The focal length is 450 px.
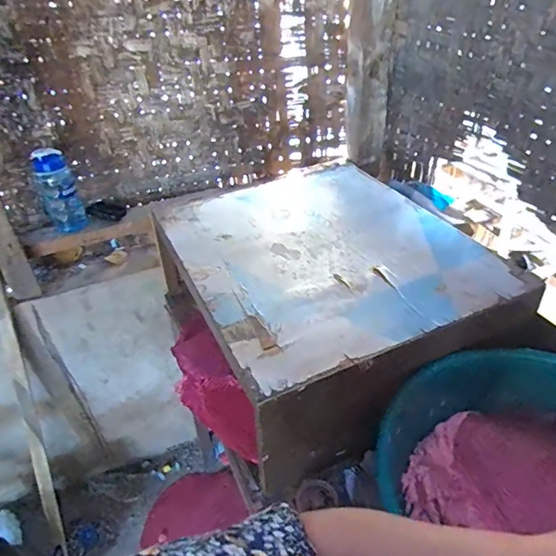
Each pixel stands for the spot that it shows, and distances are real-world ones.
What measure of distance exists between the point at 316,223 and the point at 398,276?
24.2cm

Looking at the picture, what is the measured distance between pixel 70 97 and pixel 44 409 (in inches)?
33.84

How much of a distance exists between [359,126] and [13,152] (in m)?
0.93

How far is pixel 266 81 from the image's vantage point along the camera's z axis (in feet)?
4.07

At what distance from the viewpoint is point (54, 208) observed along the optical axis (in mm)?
1066

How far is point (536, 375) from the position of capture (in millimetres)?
715

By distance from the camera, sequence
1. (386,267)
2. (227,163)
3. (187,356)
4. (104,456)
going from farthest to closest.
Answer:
(104,456) > (227,163) > (187,356) > (386,267)

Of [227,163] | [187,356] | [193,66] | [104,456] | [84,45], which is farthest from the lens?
[104,456]

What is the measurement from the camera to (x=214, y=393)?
0.87m

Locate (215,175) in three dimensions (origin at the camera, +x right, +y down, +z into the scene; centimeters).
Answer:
(-18.2, -29.8, 130.0)

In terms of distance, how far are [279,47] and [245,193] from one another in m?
0.45

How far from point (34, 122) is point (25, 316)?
0.47 m

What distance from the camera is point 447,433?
71.6 centimetres

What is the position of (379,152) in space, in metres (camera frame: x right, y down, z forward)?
(0.309, -0.383, 1.368)

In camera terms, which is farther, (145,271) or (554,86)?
(145,271)

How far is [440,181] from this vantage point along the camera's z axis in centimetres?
124.6

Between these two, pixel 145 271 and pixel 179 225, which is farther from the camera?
pixel 145 271

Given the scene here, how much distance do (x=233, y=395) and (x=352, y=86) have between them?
0.92 metres

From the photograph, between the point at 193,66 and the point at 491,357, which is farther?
the point at 193,66

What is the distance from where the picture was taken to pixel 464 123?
3.571 feet

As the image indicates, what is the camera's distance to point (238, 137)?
1284 mm

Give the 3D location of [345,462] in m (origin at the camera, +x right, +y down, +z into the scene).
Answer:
(0.113, 0.312, 0.755)

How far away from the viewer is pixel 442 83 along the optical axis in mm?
1105
